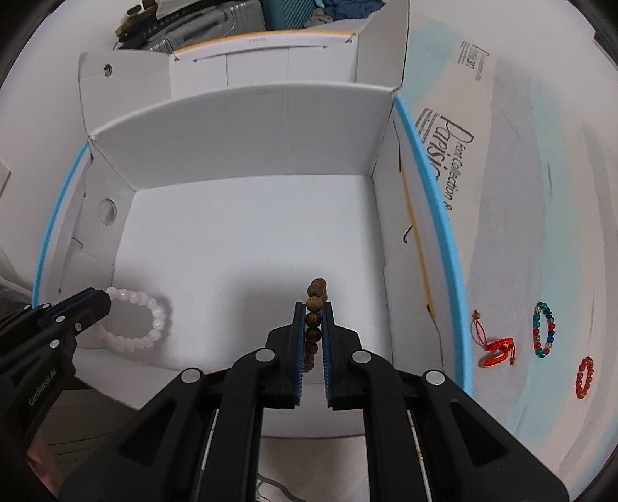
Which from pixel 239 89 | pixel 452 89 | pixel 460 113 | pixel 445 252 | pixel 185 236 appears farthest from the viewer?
pixel 452 89

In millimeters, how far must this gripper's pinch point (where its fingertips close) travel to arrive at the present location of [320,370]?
93

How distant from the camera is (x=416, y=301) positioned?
5.97 inches

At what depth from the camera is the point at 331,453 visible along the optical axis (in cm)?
16.4

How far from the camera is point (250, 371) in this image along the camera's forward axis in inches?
2.58

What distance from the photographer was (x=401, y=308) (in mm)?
182

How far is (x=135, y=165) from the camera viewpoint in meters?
0.219

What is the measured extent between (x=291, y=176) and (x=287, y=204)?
0.039 meters

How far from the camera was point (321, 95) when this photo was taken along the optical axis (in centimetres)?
17.1

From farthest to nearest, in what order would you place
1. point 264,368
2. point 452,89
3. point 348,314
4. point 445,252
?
point 452,89 → point 348,314 → point 445,252 → point 264,368

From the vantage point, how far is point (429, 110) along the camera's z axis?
33.4 centimetres

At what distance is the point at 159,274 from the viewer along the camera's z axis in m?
0.223

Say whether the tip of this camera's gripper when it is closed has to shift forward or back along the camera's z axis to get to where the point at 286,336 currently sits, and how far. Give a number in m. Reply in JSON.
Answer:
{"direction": "back", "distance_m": 0.038}

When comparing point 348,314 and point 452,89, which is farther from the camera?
point 452,89

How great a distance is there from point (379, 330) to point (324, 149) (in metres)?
0.187

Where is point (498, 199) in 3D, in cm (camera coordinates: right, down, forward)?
(26.6, -7.6, 26.4)

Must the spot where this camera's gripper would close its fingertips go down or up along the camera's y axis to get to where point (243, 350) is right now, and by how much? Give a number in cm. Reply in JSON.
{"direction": "down", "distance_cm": 5.5}

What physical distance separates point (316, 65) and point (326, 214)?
0.936 ft

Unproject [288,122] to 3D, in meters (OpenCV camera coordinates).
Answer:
(-0.025, -0.120, 0.198)

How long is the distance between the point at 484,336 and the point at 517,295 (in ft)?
0.264

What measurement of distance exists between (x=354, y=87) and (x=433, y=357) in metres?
0.208

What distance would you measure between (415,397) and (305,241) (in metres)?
0.191

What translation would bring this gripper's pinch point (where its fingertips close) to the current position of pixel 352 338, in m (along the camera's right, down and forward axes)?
(0.014, -0.002, -0.040)

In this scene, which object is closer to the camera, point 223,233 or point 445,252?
point 445,252

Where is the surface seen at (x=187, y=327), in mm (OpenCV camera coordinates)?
(-127, 76, 203)

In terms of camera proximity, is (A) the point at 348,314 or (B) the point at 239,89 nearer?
(B) the point at 239,89

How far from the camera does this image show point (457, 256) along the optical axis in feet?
0.362
